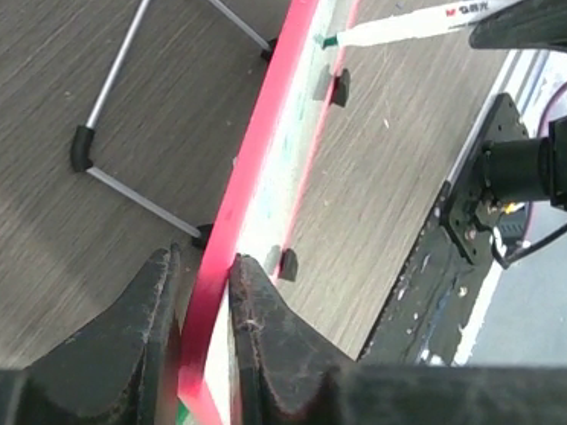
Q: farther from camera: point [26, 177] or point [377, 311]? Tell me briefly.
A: Point [377, 311] is further.
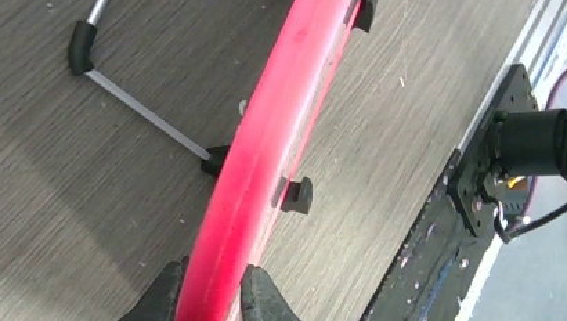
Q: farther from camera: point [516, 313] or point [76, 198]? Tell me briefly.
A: Point [516, 313] is further.
